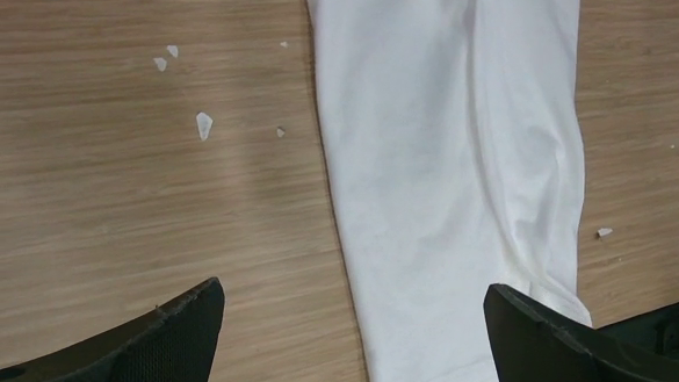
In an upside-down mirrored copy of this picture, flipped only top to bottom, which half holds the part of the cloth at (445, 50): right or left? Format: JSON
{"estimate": "right"}
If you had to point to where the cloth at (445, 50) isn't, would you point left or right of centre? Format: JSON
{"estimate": "left"}
